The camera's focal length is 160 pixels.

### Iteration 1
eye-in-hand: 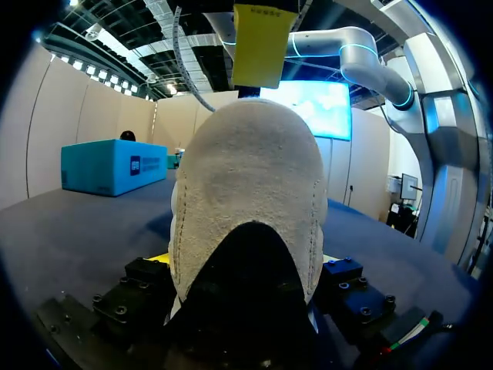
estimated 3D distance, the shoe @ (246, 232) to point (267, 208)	13 millimeters
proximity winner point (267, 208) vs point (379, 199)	point (267, 208)
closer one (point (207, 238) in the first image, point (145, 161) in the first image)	point (207, 238) in the first image

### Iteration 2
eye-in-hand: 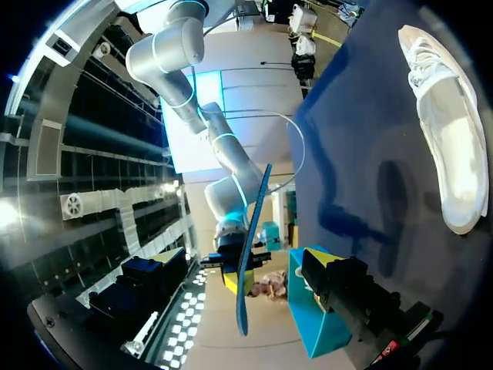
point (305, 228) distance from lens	797 millimeters
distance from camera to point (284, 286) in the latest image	1637 millimeters
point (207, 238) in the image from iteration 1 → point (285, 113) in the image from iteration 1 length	63 millimeters
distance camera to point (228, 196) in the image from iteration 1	66 millimeters
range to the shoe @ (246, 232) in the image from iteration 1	60 millimeters
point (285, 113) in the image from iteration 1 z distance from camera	66 millimeters
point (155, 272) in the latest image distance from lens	62 millimeters
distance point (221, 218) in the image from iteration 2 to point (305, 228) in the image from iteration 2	537 millimeters
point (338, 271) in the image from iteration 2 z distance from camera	66 millimeters
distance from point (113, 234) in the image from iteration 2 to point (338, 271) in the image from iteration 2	4861 millimeters
